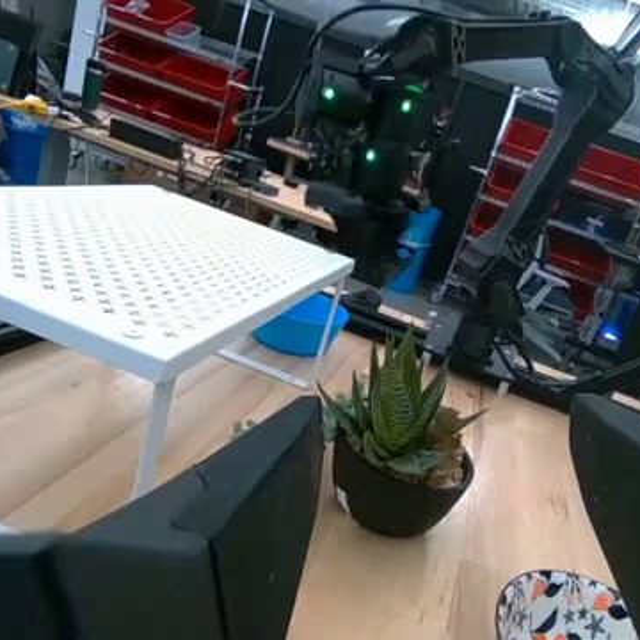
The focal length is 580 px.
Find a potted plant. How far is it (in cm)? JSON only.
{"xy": [400, 459], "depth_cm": 36.0}
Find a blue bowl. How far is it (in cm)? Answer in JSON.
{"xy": [290, 335], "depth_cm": 63.2}
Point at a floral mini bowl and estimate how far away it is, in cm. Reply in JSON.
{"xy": [559, 605], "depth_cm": 32.5}
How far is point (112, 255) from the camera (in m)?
0.340
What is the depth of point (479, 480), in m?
0.515
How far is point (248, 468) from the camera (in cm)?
7.4
